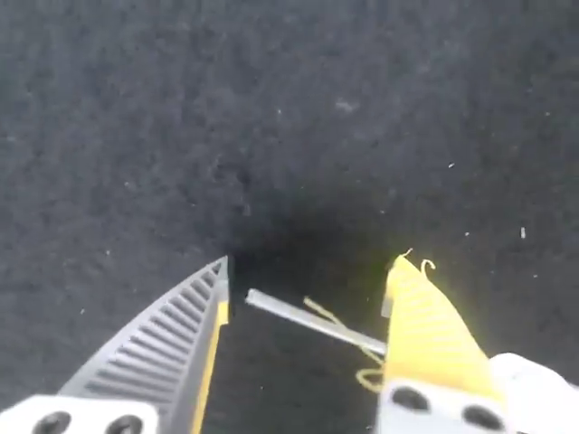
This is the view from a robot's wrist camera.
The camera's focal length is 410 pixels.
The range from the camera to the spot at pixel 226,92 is 9.1 centimetres.
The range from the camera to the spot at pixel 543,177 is 10.2 centimetres.
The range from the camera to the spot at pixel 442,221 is 10.7 centimetres.
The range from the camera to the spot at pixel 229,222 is 10.7 centimetres.
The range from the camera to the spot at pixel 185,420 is 7.8 centimetres.
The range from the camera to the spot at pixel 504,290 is 11.8 centimetres.
